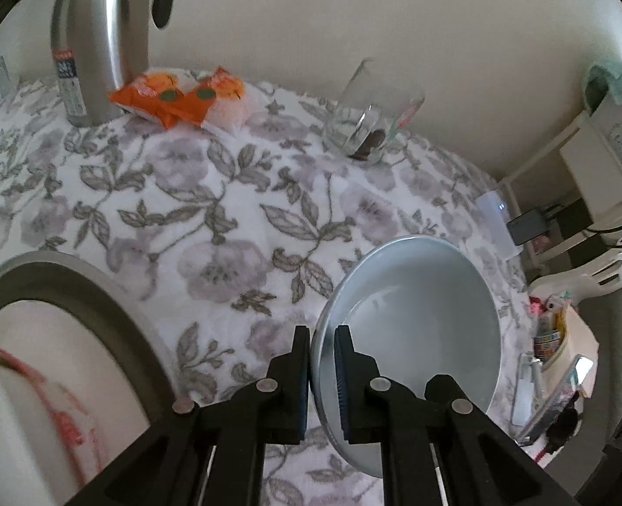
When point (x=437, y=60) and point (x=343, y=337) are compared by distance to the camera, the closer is point (x=343, y=337).
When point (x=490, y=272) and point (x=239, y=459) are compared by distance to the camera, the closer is point (x=239, y=459).
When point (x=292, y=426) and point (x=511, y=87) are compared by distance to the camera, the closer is point (x=292, y=426).
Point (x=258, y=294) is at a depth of 215 mm.
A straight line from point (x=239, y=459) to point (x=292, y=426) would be 20 mm long.
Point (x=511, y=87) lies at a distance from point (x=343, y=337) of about 511 mm.
